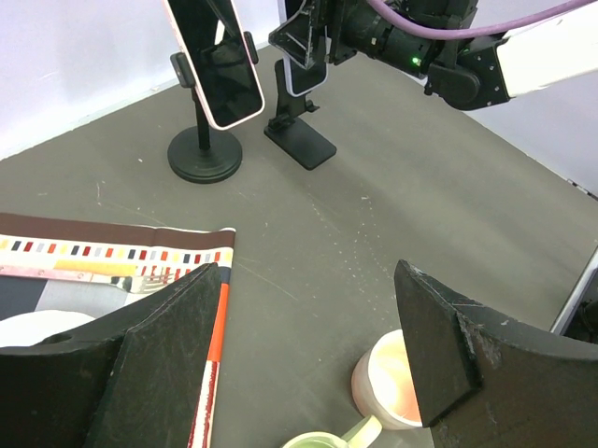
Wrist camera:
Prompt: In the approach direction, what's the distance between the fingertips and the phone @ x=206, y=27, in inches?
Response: 12.6 in

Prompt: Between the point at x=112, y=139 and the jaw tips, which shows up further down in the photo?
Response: The jaw tips

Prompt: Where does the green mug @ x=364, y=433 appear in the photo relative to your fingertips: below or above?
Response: Below

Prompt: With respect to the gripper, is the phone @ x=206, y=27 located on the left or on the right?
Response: Left

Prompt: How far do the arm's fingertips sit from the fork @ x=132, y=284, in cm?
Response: 36.6 cm

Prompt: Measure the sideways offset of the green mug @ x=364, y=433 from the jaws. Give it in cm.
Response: Right by 5.3 cm

